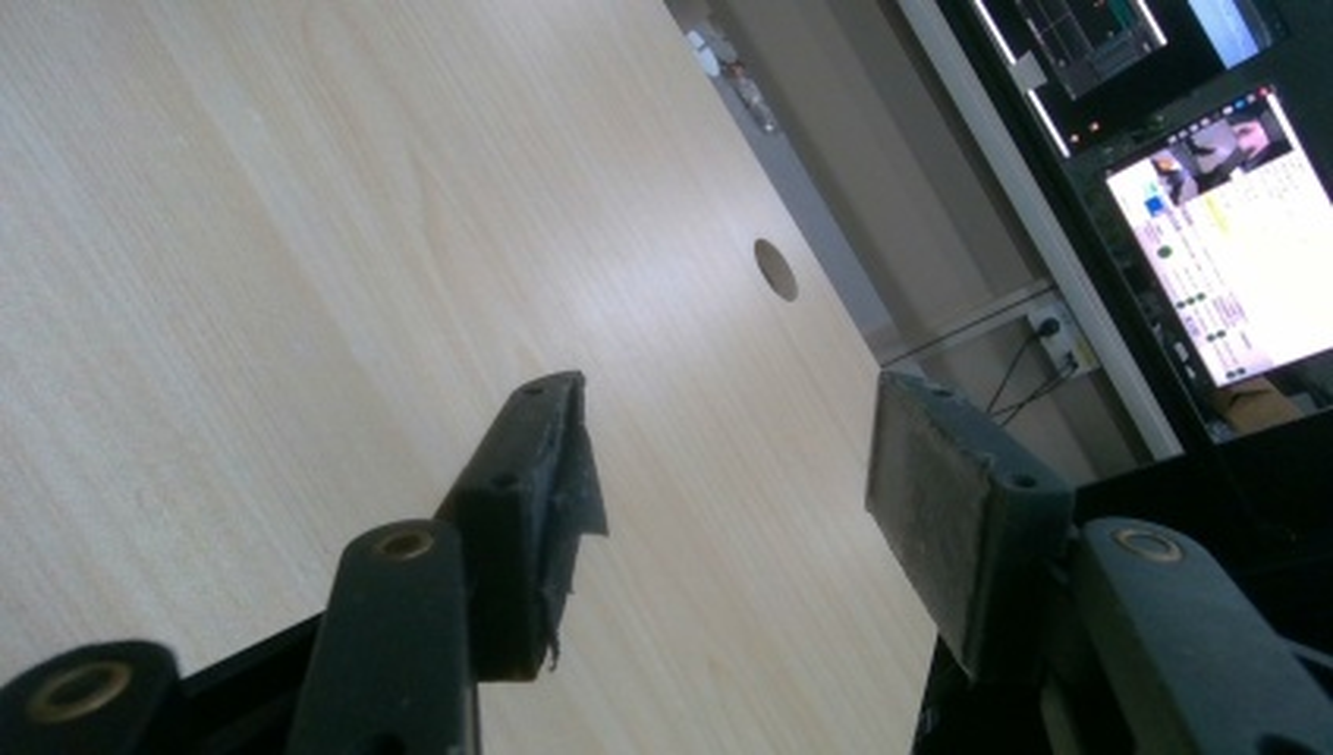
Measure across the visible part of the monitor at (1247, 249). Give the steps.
Real size: about 47.7 cm
Opposite edges: (1187, 128), (1300, 355)
Size in the image = sqrt((1300 - 1187)^2 + (355 - 128)^2) = 254 px
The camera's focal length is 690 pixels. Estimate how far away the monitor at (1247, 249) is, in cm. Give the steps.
Depth = focal length * real size / size in the image = 690 * 47.7 / 254 = 129.6 cm
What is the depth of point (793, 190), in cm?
255.2
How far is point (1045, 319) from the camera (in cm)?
165.5
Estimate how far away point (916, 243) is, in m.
1.779
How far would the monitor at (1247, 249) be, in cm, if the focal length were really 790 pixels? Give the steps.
Depth = focal length * real size / size in the image = 790 * 47.7 / 254 = 148.4 cm
